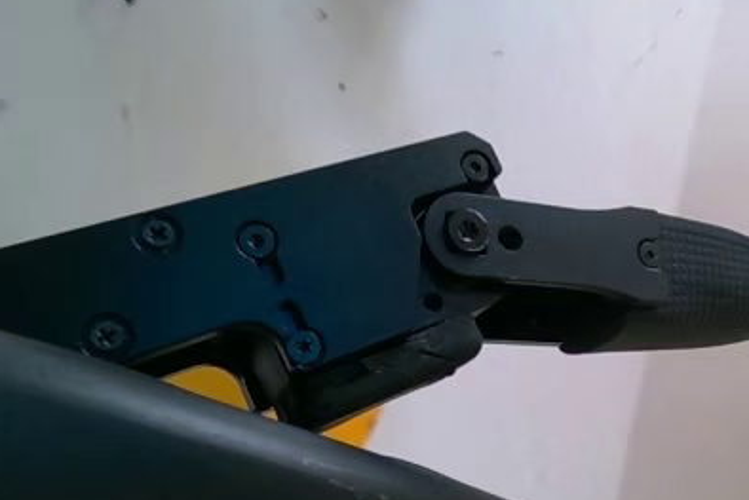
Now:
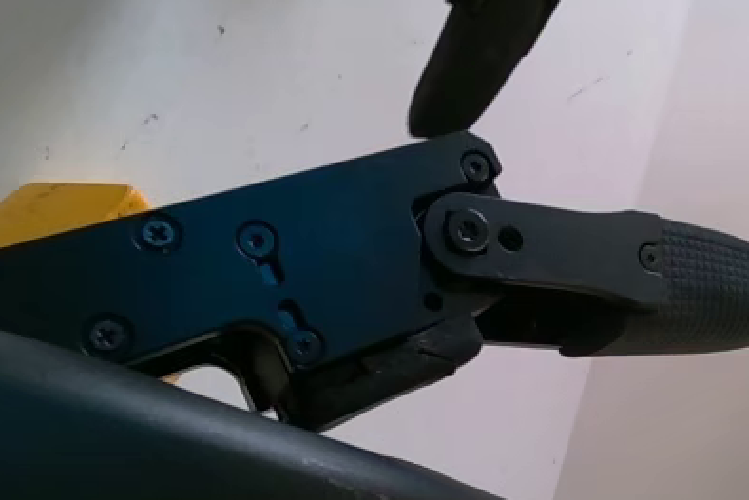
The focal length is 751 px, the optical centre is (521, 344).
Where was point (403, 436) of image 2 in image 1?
[498, 438]
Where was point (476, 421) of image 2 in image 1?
[557, 410]
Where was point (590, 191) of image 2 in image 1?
[647, 163]
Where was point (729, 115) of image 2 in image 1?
out of view
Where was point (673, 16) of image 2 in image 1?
out of view
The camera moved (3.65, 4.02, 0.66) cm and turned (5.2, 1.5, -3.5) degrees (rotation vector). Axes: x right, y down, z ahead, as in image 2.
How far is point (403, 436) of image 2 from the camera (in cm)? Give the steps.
Match in image 1: (498, 438)
Lens distortion: small
With the camera's turn undone = (498, 438) rotated by (-5.2, -1.5, 3.5) degrees = (470, 506)
Parallax in y = 506 − 436 = 70 px
Pixels from centre = 506 − 344 = 162 px
Depth = (focal length × move down − pixels from centre × move ahead) / parallax = (751 × 4.02 − 162 × 0.66) / 70 = (3019.02 − 106.92) / 70 = 2912.1 / 70 = 41.6 cm
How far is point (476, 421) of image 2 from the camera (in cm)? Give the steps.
Match in image 1: (557, 410)
Lens distortion: small
With the camera's turn undone = (557, 410) rotated by (-5.2, -1.5, 3.5) degrees = (531, 481)
Parallax in y = 481 − 421 = 60 px
Pixels from centre = 481 − 344 = 137 px
Depth = (focal length × move down − pixels from centre × move ahead) / parallax = (751 × 4.02 − 137 × 0.66) / 60 = (3019.02 − 90.42) / 60 = 2928.6 / 60 = 48.8 cm
